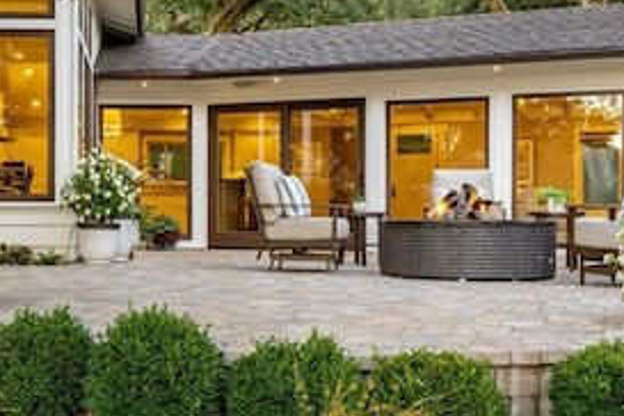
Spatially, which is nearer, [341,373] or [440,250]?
[341,373]

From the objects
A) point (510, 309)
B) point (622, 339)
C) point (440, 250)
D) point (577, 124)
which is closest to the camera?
point (622, 339)

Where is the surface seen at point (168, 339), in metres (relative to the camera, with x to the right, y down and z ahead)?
(-0.62, 0.55, 4.03)

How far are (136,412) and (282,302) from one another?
2704 mm

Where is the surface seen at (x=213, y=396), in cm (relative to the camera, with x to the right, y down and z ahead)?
(-42, 79, 404)

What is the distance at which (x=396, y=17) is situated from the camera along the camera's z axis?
22.8 meters

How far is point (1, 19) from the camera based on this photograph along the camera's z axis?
9.62m

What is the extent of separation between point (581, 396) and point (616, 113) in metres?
8.13

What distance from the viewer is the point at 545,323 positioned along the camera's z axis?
18.6 feet

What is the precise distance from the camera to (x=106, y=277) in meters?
8.34

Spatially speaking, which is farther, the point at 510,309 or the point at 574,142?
the point at 574,142

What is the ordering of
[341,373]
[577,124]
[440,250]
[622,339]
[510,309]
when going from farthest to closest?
[577,124], [440,250], [510,309], [622,339], [341,373]

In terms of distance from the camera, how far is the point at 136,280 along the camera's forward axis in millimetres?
8167

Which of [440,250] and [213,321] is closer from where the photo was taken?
[213,321]

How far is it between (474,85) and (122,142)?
499 cm

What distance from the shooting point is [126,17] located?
41.6 feet

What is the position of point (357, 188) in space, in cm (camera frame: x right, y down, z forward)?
(59, -27, 1266)

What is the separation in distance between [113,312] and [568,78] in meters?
7.59

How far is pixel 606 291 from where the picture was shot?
7.86 m

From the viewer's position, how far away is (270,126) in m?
13.2

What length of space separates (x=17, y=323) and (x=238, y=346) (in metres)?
1.06

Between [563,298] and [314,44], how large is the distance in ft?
22.8

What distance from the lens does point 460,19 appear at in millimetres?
14143
